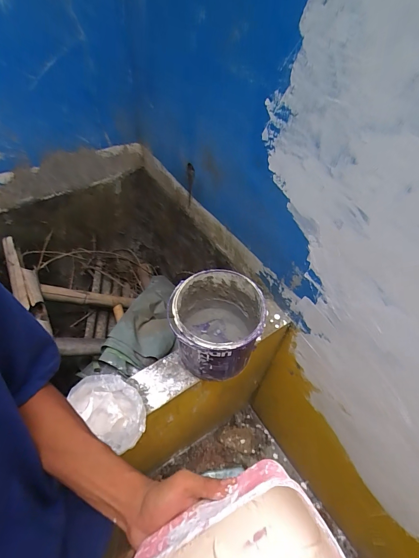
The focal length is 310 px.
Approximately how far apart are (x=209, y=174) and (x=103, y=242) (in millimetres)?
589

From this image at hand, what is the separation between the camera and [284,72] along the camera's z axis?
51.0 cm

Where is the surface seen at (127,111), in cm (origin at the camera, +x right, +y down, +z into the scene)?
(-29.6, -60.9, 113.1)

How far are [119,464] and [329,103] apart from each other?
558mm

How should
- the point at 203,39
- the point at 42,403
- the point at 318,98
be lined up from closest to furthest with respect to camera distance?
1. the point at 42,403
2. the point at 318,98
3. the point at 203,39

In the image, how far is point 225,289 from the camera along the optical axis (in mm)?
709

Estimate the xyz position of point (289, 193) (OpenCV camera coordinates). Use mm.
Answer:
(159, -171, 618)

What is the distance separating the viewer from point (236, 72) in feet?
1.974

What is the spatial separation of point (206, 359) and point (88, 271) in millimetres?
950

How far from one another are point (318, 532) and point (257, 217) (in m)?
0.667

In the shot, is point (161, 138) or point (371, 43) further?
point (161, 138)

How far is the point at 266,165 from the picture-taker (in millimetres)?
663

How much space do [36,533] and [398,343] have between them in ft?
1.886

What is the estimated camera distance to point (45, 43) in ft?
2.760

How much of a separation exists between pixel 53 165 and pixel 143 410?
0.867 meters

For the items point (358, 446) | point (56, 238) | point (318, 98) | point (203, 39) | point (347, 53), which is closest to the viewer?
point (347, 53)

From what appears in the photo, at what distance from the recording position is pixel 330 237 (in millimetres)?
574

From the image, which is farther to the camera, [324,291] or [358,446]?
[358,446]

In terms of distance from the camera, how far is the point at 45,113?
0.947m

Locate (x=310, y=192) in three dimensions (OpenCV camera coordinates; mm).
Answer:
(186, -159, 565)

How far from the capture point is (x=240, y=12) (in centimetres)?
44.5

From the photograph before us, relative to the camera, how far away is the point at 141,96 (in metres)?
1.044
